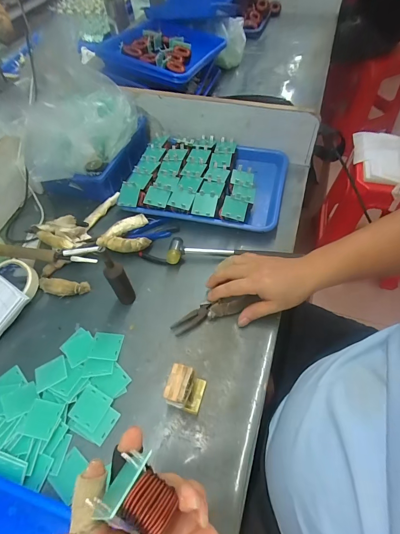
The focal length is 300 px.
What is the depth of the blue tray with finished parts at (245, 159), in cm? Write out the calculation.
Edges: (122, 206), (272, 230)
Real span ≈ 32.9 cm
Span in pixels = √((272 − 122)² + (230 − 206)²) = 152 px
Distance from the camera = focal length × real span / span in pixels = 300 × 32.9 / 152 = 64.9 cm
